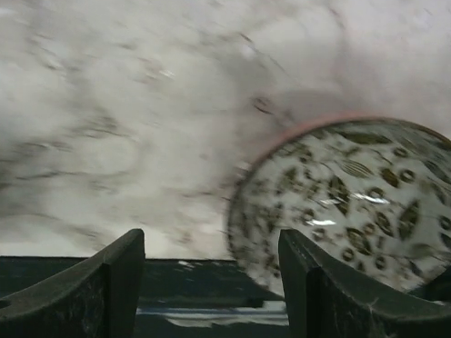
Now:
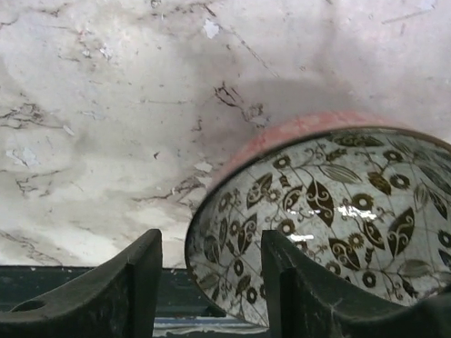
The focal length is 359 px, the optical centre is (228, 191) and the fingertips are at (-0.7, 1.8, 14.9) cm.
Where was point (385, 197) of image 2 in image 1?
[393, 190]
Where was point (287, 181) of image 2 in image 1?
[309, 174]
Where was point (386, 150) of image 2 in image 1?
[394, 147]
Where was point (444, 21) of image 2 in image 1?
[439, 35]
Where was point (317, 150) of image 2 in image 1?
[335, 146]
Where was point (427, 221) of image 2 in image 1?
[430, 209]
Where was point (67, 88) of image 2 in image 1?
[136, 104]
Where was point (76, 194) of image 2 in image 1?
[138, 192]
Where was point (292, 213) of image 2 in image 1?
[313, 203]
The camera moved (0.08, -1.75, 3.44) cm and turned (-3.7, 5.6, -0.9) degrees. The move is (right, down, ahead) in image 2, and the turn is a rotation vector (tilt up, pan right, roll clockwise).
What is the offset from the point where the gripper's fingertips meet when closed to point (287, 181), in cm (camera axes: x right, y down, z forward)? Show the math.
Same point in image 1: (309, 174)
Lens distortion: small
Corrected for the turn = (309, 174) rotated by (3.7, -5.6, 0.9) degrees = (274, 152)
Parallax in y = 152 - 181 = -29 px
Pixels from centre = 152 - 191 = -39 px
Depth = (focal length × move down - pixels from centre × move ahead) / parallax = (359 × (-1.75) - (-39) × 3.44) / (-29) = (-628.25 - (-134.16)) / (-29) = -494.09 / (-29) = 17.0 cm
Right of the camera = (x - centre x) × depth / focal length = (287 - 228) × 17.0 / 359 = 2.8 cm
Down from the camera = (y - centre y) × depth / focal length = (181 - 191) × 17.0 / 359 = -0.5 cm
From the fingertips = (right, down, depth) - fingertips = (2.8, -0.5, 17.0) - (-0.7, 1.8, 14.9) = (3.5, -2.3, 2.1) cm
If I closed now, would that point be between the fingertips? no
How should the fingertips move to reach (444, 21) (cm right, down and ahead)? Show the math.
Same point in image 1: (439, 35)
Lens distortion: small
Corrected for the turn = (439, 35) rotated by (3.7, -5.6, 0.9) degrees = (402, 19)
Parallax in x = 402 - 444 = -42 px
Pixels from centre = 402 - 228 = 174 px
Depth = (focal length × move right - pixels from centre × move ahead) / parallax = (359 × 0.08 - 174 × 3.44) / (-42) = (28.72 - 598.56) / (-42) = -569.84 / (-42) = 13.6 cm
Right of the camera = (x - centre x) × depth / focal length = (444 - 228) × 13.6 / 359 = 8.2 cm
Down from the camera = (y - centre y) × depth / focal length = (21 - 191) × 13.6 / 359 = -6.4 cm
From the fingertips = (right, down, depth) - fingertips = (8.2, -6.4, 13.6) - (-0.7, 1.8, 14.9) = (8.9, -8.2, -1.3) cm
If I closed now, would that point be between the fingertips? no
